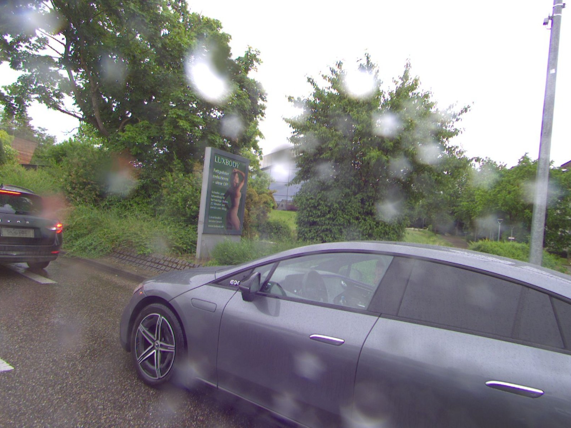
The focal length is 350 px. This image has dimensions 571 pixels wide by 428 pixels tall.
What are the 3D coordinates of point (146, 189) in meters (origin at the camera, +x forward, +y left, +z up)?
(11.57, 4.49, 0.74)

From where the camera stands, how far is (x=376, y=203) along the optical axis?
24.5ft

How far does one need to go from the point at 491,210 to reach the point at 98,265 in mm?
42802

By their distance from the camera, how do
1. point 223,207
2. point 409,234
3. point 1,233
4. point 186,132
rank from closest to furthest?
1. point 1,233
2. point 409,234
3. point 223,207
4. point 186,132

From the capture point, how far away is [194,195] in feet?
32.1

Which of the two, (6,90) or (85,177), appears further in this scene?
(6,90)

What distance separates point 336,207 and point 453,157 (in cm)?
339

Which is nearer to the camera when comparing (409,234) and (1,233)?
(1,233)

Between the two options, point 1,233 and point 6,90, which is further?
point 6,90

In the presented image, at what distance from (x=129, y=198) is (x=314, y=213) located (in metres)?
6.30

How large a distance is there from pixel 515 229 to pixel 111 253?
1690 inches

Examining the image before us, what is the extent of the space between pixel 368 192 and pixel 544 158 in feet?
10.00

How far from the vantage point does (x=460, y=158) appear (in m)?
7.13

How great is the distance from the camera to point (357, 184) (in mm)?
7375

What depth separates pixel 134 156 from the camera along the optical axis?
11.1m

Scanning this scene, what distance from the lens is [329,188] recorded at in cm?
770

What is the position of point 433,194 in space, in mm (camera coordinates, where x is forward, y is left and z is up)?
(7362, -3134, 401)

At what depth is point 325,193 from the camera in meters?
7.47

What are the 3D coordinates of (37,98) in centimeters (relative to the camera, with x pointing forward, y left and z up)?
(1436, 979, 438)

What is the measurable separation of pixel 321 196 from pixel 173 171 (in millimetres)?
6175

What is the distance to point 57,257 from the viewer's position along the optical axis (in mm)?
6301

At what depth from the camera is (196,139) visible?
38.7ft

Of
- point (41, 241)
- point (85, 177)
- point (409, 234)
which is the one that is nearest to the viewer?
point (41, 241)
